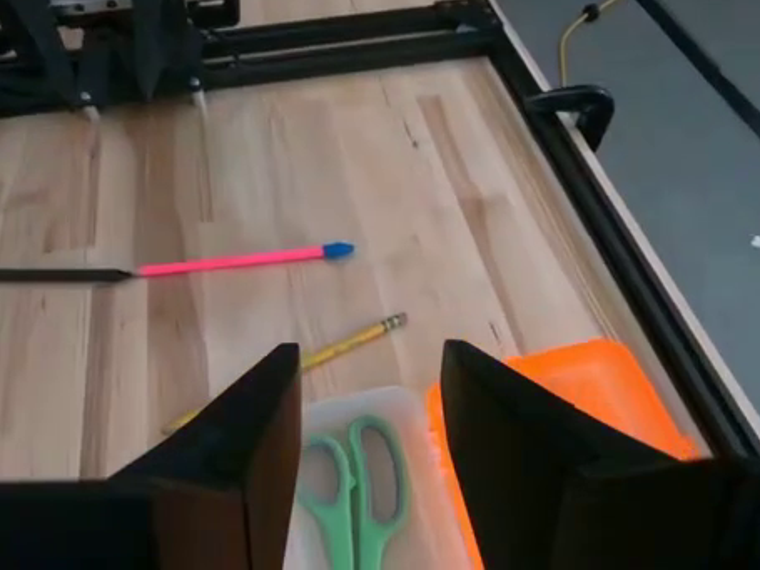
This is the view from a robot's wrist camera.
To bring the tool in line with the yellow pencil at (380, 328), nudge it right.
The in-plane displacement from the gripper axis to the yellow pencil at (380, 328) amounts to 3.6 cm right and 12.4 cm down.
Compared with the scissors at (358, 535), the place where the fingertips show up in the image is higher.
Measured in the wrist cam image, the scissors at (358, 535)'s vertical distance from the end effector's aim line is 19.8 cm down.
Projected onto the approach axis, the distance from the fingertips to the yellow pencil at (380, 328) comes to 26.3 cm.
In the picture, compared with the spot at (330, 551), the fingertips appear higher.
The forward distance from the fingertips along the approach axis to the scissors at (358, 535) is 14.3 cm.
